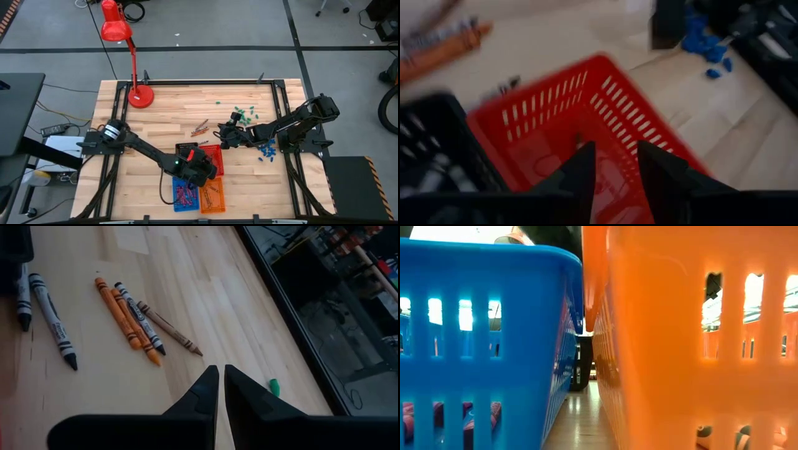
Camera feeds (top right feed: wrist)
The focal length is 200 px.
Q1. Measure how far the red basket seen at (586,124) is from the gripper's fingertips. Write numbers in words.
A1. Eighty-seven millimetres

